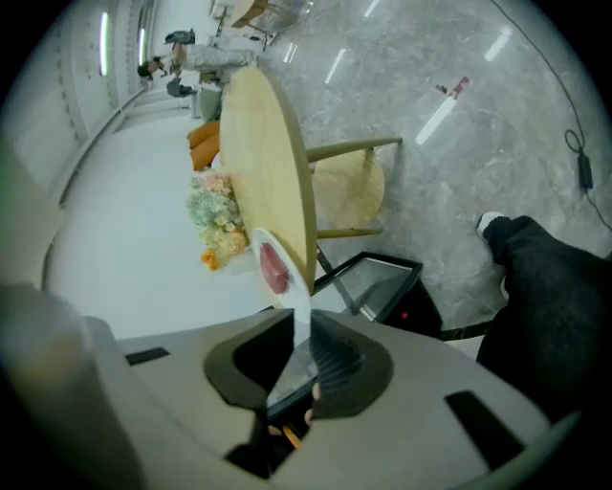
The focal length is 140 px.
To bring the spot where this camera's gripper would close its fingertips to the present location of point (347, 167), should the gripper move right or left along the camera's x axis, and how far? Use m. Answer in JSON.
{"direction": "right", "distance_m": 0.176}

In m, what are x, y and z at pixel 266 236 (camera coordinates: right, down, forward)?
(-0.054, -0.006, 0.196)

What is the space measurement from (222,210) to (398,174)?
763 mm

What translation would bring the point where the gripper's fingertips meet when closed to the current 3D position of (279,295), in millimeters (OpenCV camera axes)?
(-37, 40, 130)

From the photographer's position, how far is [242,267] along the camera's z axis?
1.298 ft

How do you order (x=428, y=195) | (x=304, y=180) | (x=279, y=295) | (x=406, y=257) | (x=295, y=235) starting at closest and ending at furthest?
(x=304, y=180) < (x=295, y=235) < (x=279, y=295) < (x=428, y=195) < (x=406, y=257)

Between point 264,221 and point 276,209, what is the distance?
2.45 inches

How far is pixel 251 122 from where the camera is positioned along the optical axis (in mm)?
156

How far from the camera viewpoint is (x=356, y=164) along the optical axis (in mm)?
495

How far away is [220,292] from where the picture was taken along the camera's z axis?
81.5 centimetres

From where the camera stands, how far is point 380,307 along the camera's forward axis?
479mm

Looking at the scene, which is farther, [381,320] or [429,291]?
[429,291]

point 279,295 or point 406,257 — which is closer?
point 279,295

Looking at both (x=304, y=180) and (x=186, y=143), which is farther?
(x=186, y=143)

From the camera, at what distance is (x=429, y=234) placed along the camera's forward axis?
22.50 inches

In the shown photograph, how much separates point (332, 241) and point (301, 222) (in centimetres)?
104.9

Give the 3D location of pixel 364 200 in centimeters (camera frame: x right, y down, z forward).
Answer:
(22.7, -15.6, 52.1)

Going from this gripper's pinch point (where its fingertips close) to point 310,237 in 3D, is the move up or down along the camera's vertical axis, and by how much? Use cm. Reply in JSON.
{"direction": "up", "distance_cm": 5.6}

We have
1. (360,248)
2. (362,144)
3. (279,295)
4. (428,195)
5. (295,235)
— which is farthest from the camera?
(360,248)

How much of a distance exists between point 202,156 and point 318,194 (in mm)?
1310

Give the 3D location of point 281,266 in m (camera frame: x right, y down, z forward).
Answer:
(-0.031, 0.033, 0.184)

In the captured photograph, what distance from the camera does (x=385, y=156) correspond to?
617 mm

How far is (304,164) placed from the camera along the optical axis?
11.7 cm

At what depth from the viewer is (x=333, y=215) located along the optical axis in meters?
0.683

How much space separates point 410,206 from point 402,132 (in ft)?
1.177

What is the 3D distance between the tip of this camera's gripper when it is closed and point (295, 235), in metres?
0.072

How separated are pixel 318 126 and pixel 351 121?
27.8cm
